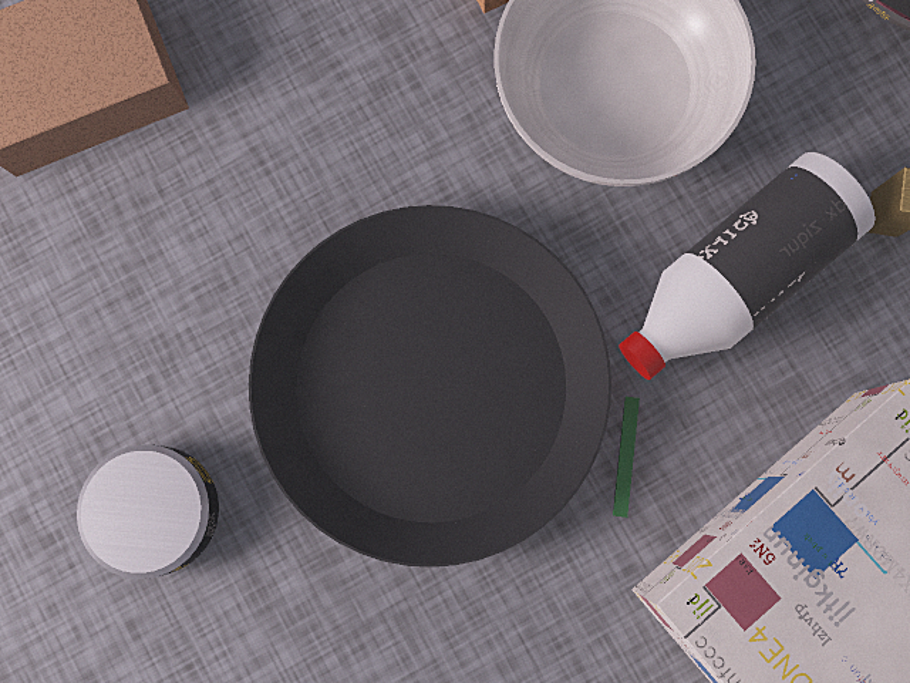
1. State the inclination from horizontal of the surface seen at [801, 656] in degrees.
0 degrees
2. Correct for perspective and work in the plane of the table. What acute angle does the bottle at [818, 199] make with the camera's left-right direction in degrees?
40 degrees
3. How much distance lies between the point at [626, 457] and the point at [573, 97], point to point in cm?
25.3 cm
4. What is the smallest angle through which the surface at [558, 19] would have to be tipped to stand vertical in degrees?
51 degrees
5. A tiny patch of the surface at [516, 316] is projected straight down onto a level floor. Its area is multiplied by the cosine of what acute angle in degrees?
0 degrees
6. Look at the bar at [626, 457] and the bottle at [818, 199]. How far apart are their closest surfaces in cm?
2.2 cm
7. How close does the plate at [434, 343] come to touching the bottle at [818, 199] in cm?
0.8 cm
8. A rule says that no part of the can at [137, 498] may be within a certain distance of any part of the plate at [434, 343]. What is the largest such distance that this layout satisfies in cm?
4.1 cm
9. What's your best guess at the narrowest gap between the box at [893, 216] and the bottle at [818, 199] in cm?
1.2 cm
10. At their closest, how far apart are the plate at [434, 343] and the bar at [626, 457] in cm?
2.9 cm
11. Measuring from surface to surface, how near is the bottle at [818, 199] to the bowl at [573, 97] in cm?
3.9 cm
